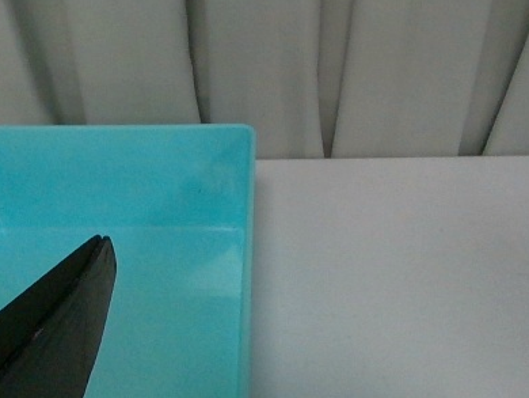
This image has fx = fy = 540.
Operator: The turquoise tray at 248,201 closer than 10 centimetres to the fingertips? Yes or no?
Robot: No.
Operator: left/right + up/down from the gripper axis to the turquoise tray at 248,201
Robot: Left 2.5 centimetres and down 14.9 centimetres.
